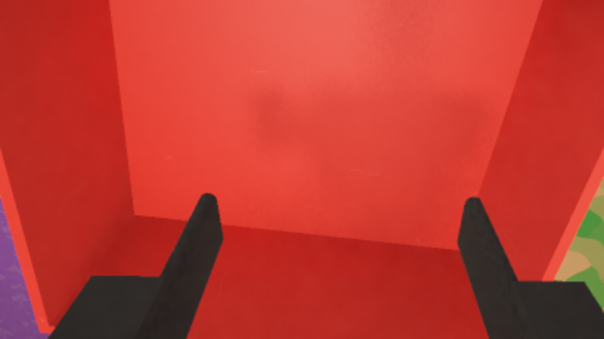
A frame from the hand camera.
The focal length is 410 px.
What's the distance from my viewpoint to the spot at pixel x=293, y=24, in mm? The spot at pixel x=293, y=24 sits about 206 millimeters away.
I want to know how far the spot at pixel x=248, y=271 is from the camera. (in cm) Looks like 24.2 centimeters.
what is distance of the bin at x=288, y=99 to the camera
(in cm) That's 22.7 centimeters.
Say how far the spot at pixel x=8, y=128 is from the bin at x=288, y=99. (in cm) ~12.1 centimeters
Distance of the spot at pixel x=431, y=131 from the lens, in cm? Maybe 22.8 centimeters.
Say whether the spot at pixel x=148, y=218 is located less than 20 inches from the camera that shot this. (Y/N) Y
